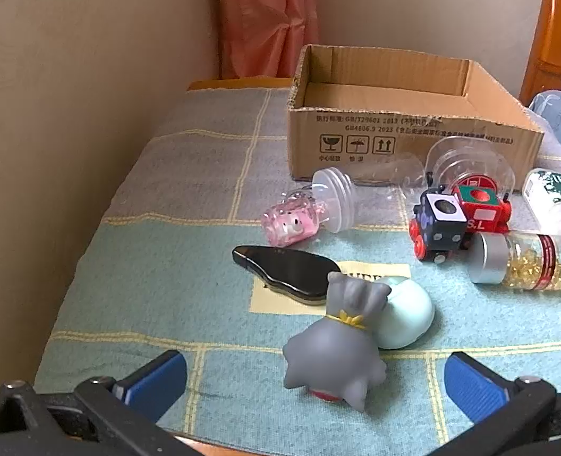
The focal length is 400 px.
In the depth comparison of the grey sack-shaped toy near (332, 351) and the black clip near (284, 271), the closer one is the grey sack-shaped toy.
In the depth comparison of the capsule bottle near (528, 260) and the open cardboard box near (406, 138), the closer one is the capsule bottle.
In the depth comparison of the spot at pixel (177, 369) and the wall near (29, 90), the closer one is the spot at pixel (177, 369).
In the depth comparison of the pink pig toy near (289, 223) and the pale green egg-shaped case near (404, 313), the closer one is the pale green egg-shaped case.
In the depth comparison of the spot at pixel (328, 146) and the spot at pixel (201, 142), the closer one is the spot at pixel (328, 146).
In the depth comparison of the spot at pixel (335, 36) and the spot at pixel (174, 371), the closer one is the spot at pixel (174, 371).
The distance between the camera and the spot at pixel (322, 79) comes out to 0.54 meters.
The distance of the capsule bottle near (528, 260) from the pink pig toy near (289, 223) is about 0.18 meters.
